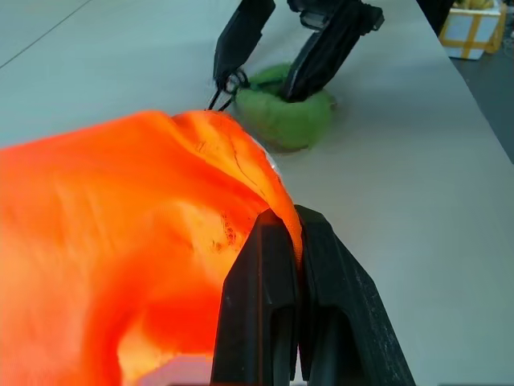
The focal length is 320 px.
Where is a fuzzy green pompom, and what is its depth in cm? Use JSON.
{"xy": [290, 126], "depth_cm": 17.9}
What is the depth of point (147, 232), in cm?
11.7
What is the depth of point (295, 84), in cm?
18.5
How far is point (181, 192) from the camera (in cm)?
11.7
